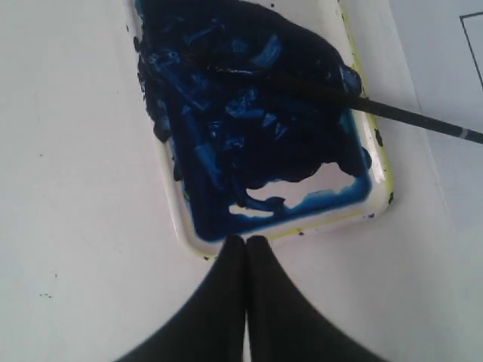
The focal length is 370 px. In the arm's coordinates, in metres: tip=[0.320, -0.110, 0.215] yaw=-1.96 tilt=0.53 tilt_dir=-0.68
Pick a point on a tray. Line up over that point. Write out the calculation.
Tray: pixel (175, 219)
Going straight down, the gripper lands at: (204, 235)
Error right in the image ≈ -0.025 m
Error up in the image ≈ 0.014 m
Image right, in the arm's axes = (cos(yaw), sin(yaw)) = (cos(-1.96), sin(-1.96)) = (-0.379, -0.925)
Image up, in the arm's axes = (-sin(yaw), cos(yaw)) = (0.925, -0.379)
Move = error right × image right + error up × image up = -0.025 × (-0.379, -0.925) + 0.014 × (0.925, -0.379) = (0.022, 0.018) m
Goal = tip + move = (0.320, -0.110) + (0.022, 0.018) = (0.342, -0.092) m
Length of the move = √(0.022² + 0.018²) = 0.028 m
Lined up before moving (within 0.02 m)? 0.028 ≥ 0.02, so no
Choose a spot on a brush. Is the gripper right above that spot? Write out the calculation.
Brush: pixel (407, 116)
Going straight down, the gripper lands at: (204, 235)
Error right in the image ≈ 0.177 m
Error up in the image ≈ 0.105 m
Image right, in the arm's axes = (cos(yaw), sin(yaw)) = (cos(-1.96), sin(-1.96)) = (-0.379, -0.925)
Image up, in the arm's axes = (-sin(yaw), cos(yaw)) = (0.925, -0.379)
Move = error right × image right + error up × image up = 0.177 × (-0.379, -0.925) + 0.105 × (0.925, -0.379) = (0.030, -0.204) m
Goal = tip + move = (0.320, -0.110) + (0.030, -0.204) = (0.350, -0.314) m
Length of the move = √(0.030² + (-0.204)²) = 0.206 m
Lined up (within 0.02 m)? 0.206 ≥ 0.02, so no
